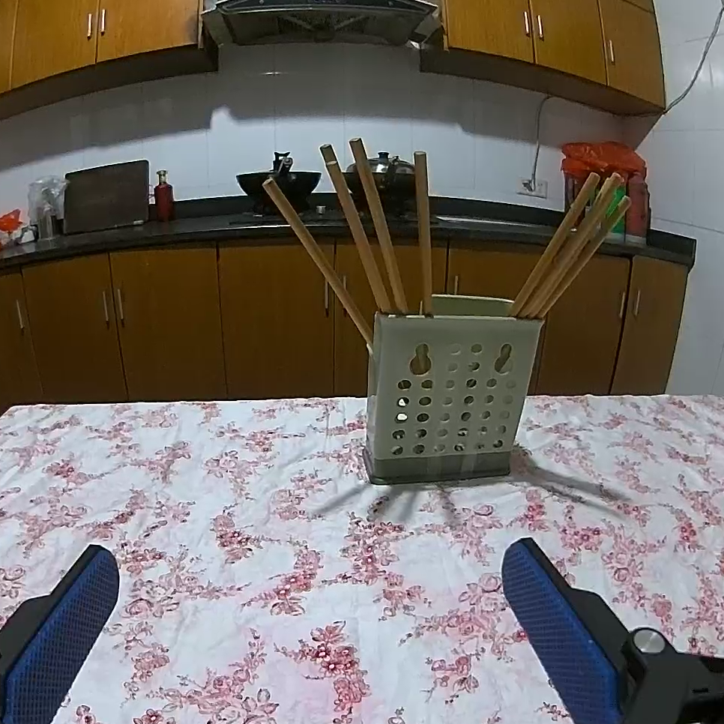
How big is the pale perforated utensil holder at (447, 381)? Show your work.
Physical span ~ 15.6 cm
Opposite edges: (450, 480), (457, 296)
Apparent span = sqrt((457 - 450)**2 + (480 - 296)**2) = 184 px
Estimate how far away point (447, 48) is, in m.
1.29
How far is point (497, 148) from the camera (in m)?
1.76
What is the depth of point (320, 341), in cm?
156.3
